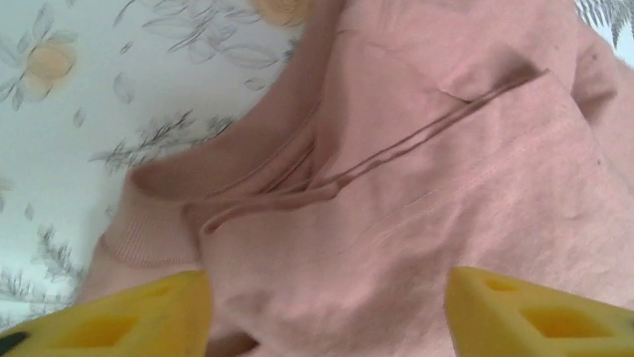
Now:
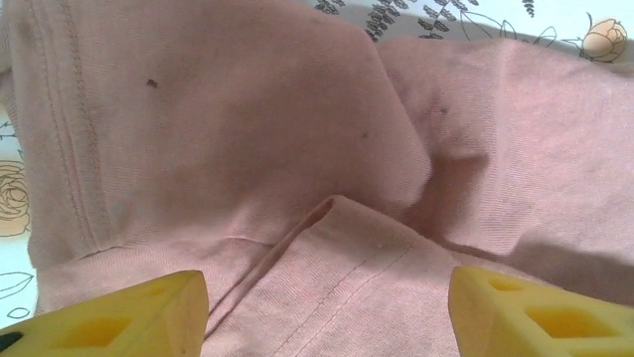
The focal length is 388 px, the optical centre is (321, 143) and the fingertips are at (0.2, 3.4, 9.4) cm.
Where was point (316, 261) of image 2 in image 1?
[506, 116]
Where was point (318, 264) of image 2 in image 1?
[507, 119]
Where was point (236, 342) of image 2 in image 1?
[424, 164]
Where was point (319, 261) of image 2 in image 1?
[508, 117]
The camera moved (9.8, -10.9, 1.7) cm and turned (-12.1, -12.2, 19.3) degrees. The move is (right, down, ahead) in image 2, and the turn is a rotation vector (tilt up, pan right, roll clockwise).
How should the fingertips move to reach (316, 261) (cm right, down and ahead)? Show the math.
In image 1: (506, 116)
Lens distortion: small
Corrected for the turn = (506, 116) rotated by (12.1, 12.2, -19.3) degrees = (595, -67)
Disparity in y = -67 - 261 = -328 px
Pixels from centre = -67 - 143 = -210 px
Depth = (focal length * move down - pixels from centre * move ahead) / disparity = (388 * (-10.9) - (-210) * 1.7) / (-328) = (-4229.2 - (-357)) / (-328) = -3872.2 / (-328) = 11.8 cm
Right of the camera = (x - centre x) * depth / focal length = (316 - 321) * 11.8 / 388 = -0.2 cm
Down from the camera = (y - centre y) * depth / focal length = (261 - 143) * 11.8 / 388 = 3.6 cm
From the fingertips = (right, down, depth) - fingertips = (-0.2, 3.6, 11.8) - (0.2, 3.4, 9.4) = (-0.4, 0.2, 2.4) cm
Would closing now pinch that exact spot? no
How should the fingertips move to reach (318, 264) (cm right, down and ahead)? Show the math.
In image 1: (507, 119)
Lens distortion: small
Corrected for the turn = (507, 119) rotated by (12.1, 12.2, -19.3) degrees = (597, -64)
Disparity in y = -64 - 264 = -328 px
Pixels from centre = -64 - 143 = -207 px
Depth = (focal length * move down - pixels from centre * move ahead) / disparity = (388 * (-10.9) - (-207) * 1.7) / (-328) = (-4229.2 - (-351.9)) / (-328) = -3877.3 / (-328) = 11.8 cm
Right of the camera = (x - centre x) * depth / focal length = (318 - 321) * 11.8 / 388 = -0.1 cm
Down from the camera = (y - centre y) * depth / focal length = (264 - 143) * 11.8 / 388 = 3.7 cm
From the fingertips = (right, down, depth) - fingertips = (-0.1, 3.7, 11.8) - (0.2, 3.4, 9.4) = (-0.3, 0.3, 2.4) cm
Would closing now pinch that exact spot? no
